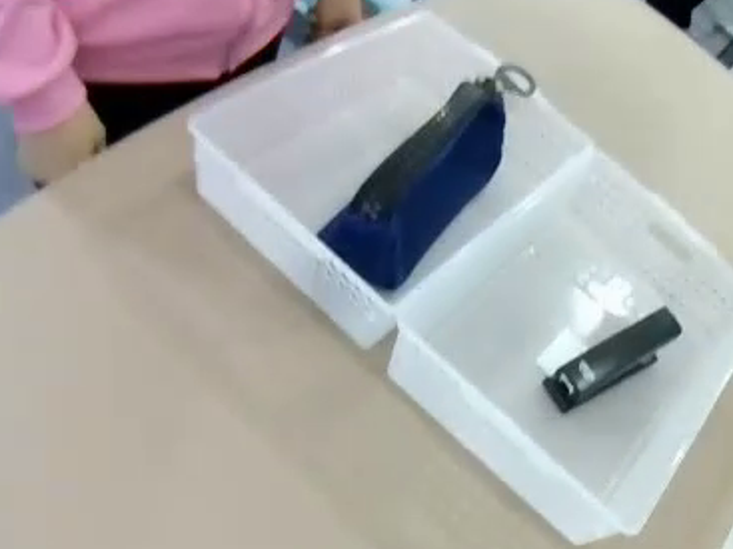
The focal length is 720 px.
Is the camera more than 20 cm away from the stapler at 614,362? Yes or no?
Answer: Yes.
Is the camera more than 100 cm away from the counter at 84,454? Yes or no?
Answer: No.
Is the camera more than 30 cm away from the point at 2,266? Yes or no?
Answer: Yes.
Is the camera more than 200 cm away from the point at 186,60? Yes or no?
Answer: No.
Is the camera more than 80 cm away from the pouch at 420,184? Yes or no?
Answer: No.
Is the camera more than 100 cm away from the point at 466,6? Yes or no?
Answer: No.
